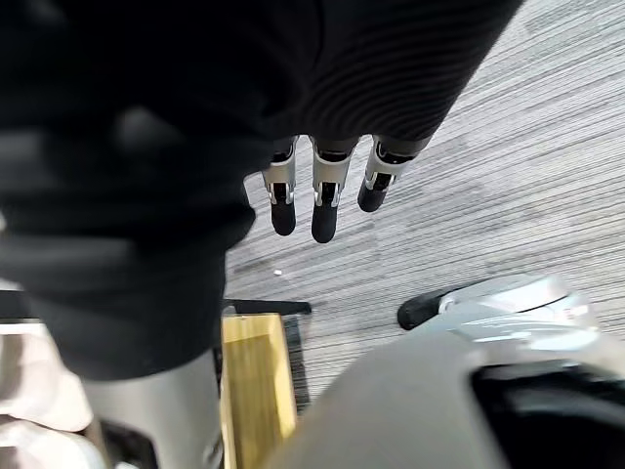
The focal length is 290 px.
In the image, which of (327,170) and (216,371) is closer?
(216,371)

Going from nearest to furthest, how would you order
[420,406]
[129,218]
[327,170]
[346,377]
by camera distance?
[129,218] < [420,406] < [346,377] < [327,170]

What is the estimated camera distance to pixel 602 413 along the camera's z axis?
116 millimetres

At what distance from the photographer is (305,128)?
0.073 m

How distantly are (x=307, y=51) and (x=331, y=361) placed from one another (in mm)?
627

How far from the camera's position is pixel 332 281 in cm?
63.7

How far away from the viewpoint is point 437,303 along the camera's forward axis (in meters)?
0.527

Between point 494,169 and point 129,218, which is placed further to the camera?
point 494,169

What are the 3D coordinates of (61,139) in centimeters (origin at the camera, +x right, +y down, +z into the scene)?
(-2.9, -1.3, 3.5)

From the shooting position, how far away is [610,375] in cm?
13.6

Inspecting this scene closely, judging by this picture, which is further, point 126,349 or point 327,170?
point 327,170

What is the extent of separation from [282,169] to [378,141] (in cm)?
4.1

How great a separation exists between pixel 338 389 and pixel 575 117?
0.630 m

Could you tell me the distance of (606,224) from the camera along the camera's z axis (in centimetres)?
43.8

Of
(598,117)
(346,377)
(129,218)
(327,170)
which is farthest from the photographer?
(598,117)

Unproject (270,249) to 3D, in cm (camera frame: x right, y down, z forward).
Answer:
(-8.2, 0.6, 72.7)

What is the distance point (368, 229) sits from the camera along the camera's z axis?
61.7cm

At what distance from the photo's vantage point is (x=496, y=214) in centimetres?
51.1

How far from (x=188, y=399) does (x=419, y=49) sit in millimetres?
78

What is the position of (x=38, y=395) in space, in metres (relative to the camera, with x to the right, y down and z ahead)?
(-0.231, 0.128, 0.251)

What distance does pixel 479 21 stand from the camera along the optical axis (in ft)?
0.161

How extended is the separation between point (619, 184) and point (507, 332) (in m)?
0.454

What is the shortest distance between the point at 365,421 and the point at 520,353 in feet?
0.404
